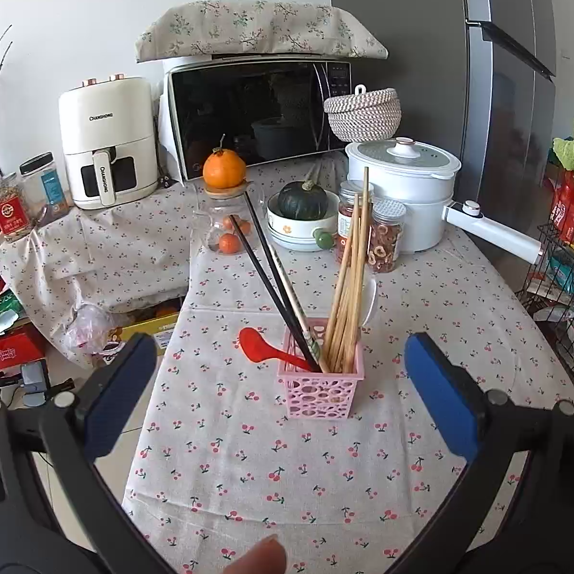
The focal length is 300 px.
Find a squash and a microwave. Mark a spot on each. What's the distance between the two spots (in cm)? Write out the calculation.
Squash: pixel (301, 199), depth ~ 54.8 cm
Microwave: pixel (261, 101), depth ~ 59.9 cm
Difference across the image ~ 24.8 cm
Depth difference = 59.9 - 54.8 = 5.1 cm
Distance = sqrt(difference across the image**2 + depth difference**2) = sqrt(24.8**2 + 5.1**2) = 25.3 cm
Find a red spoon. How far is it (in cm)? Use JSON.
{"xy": [256, 347], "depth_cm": 22.5}
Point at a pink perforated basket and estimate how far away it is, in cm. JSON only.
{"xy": [315, 395], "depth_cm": 26.3}
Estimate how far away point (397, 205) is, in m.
0.47
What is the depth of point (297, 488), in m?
0.23
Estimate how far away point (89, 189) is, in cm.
55.8
